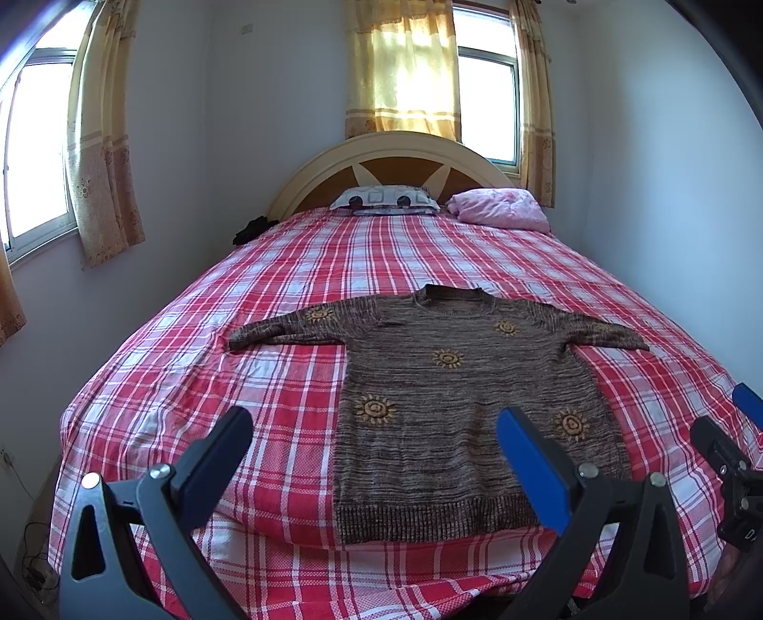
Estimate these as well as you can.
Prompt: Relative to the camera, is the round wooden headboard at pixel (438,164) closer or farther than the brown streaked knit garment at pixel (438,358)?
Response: Farther

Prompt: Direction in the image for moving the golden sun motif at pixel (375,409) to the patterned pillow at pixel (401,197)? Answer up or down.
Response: Up

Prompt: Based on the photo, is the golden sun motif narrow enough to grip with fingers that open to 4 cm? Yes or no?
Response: No

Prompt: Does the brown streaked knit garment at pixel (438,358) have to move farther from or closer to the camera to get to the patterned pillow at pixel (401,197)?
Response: Farther

